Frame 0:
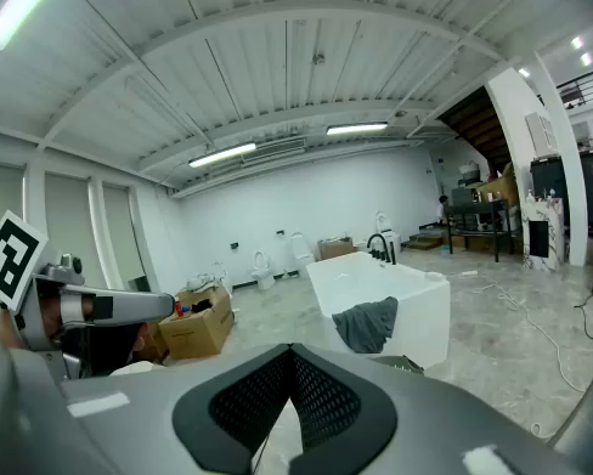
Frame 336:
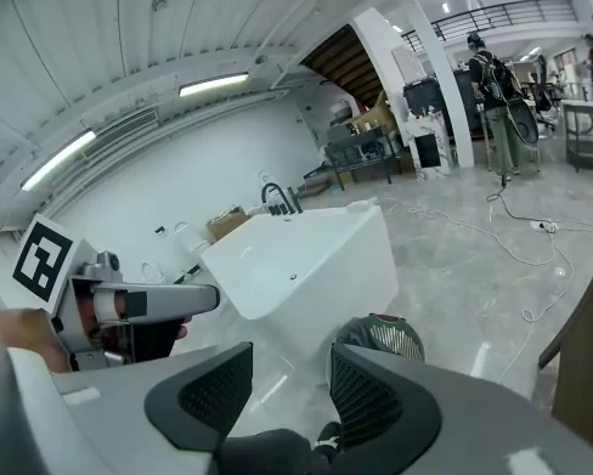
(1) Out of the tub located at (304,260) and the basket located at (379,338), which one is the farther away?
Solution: The tub
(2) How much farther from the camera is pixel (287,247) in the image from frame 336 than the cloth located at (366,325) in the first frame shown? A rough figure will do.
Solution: 0.7 meters
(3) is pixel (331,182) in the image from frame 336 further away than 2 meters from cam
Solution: Yes
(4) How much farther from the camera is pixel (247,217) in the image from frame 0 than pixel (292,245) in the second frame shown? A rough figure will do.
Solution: 2.7 meters
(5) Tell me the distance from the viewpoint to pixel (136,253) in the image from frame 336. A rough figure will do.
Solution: 2.7 meters
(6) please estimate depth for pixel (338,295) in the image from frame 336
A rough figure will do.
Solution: 0.7 meters
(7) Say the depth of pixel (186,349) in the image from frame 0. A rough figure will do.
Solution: 1.5 meters
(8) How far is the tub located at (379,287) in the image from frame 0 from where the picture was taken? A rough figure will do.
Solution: 1.5 meters
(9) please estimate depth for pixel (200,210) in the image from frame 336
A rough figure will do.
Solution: 3.4 meters
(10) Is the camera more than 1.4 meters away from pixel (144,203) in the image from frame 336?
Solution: Yes
